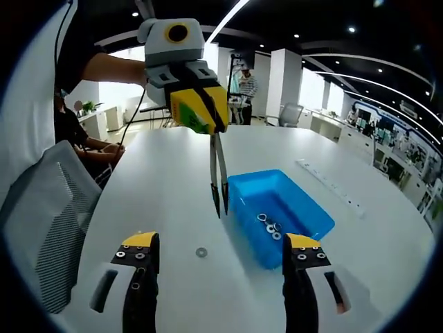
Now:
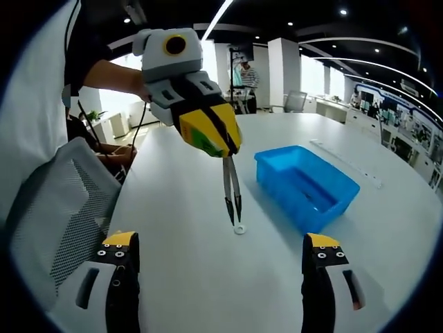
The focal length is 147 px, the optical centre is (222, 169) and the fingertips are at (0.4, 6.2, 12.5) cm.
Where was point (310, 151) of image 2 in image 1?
[288, 177]
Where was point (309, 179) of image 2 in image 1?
[285, 206]
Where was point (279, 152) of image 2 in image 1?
[256, 176]
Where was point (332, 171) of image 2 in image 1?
[308, 201]
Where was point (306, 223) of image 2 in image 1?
[268, 256]
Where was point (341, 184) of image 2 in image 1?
[316, 217]
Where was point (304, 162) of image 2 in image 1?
[282, 188]
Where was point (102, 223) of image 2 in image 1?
[83, 222]
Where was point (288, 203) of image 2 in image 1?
[253, 234]
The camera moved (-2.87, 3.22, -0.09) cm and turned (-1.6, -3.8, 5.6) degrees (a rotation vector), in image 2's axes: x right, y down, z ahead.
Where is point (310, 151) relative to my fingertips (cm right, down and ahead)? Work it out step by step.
Match in image 1: (288, 177)
Lens distortion: too large to triangulate
Estimated depth ≈ 25.5 cm
Right of the camera ≈ 17.7 cm
Down from the camera ≈ -3.7 cm
From the fingertips = (right, down, depth) - fingertips = (17.7, -3.7, 25.5) - (0.4, 6.2, 12.5) = (17.3, -9.9, 13.0) cm
Would closing now pinch that exact spot? no
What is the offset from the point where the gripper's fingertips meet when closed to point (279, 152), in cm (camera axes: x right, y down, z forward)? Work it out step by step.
Match in image 1: (256, 176)
Lens distortion: too large to triangulate
Estimated depth ≈ 27.1 cm
Right of the camera ≈ 11.3 cm
Down from the camera ≈ -3.5 cm
From the fingertips = (right, down, depth) - fingertips = (11.3, -3.5, 27.1) - (0.4, 6.2, 12.5) = (10.9, -9.7, 14.6) cm
Would closing now pinch that exact spot? no
